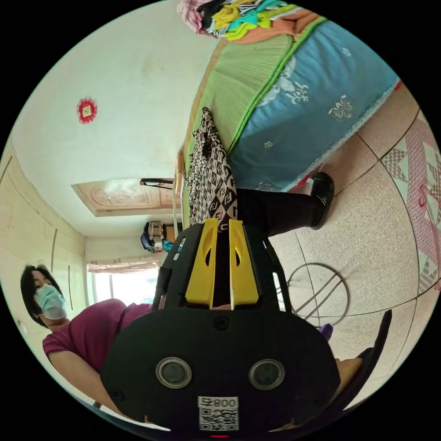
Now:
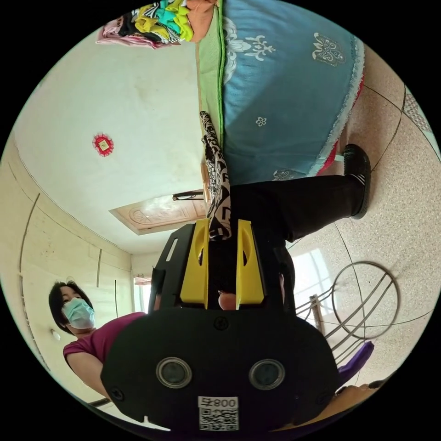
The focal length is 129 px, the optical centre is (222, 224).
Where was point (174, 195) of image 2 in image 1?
[142, 180]
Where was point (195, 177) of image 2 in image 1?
[168, 165]
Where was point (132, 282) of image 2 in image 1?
[85, 269]
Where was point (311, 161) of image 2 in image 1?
[289, 180]
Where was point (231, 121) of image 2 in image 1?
[246, 136]
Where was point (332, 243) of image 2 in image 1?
[290, 246]
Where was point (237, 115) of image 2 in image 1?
[253, 133]
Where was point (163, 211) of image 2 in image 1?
[126, 194]
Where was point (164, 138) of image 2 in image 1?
[149, 119]
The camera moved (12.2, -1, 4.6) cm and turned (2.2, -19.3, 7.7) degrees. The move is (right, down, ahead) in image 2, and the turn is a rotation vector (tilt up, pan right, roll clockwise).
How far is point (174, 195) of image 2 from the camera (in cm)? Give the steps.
Match in image 1: (142, 180)
Lens distortion: too large to triangulate
Depth by eye ~ 217.0 cm
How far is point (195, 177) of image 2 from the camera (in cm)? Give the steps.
Match in image 1: (168, 165)
Lens distortion: too large to triangulate
Depth by eye ~ 189.1 cm
